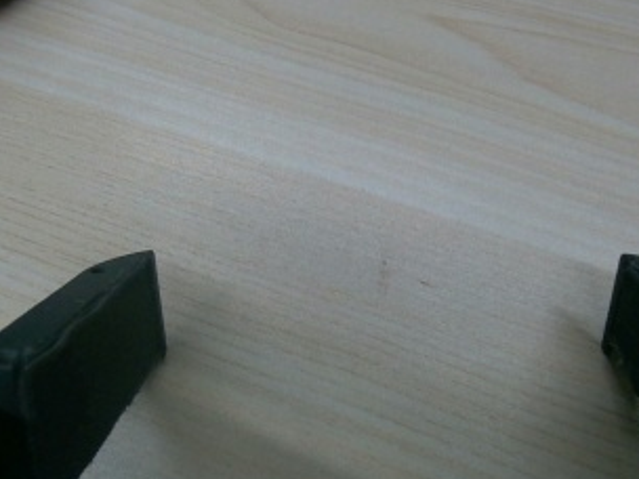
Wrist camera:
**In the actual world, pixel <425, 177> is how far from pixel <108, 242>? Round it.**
0.08 m.

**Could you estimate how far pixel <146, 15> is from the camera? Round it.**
0.15 m.

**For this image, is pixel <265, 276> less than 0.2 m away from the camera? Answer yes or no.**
Yes.

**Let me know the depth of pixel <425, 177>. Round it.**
0.12 m.

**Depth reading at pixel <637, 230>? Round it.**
0.11 m.

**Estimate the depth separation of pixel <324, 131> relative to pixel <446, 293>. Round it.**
0.02 m.

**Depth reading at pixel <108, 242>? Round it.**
0.11 m.

